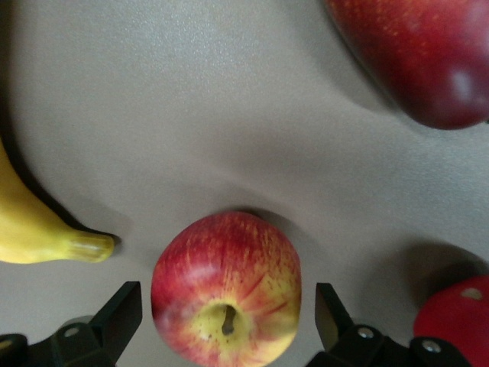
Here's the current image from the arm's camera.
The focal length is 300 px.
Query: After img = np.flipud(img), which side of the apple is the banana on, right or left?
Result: left
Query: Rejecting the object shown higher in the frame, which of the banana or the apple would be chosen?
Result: the apple
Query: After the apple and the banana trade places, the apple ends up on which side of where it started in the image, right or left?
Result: left
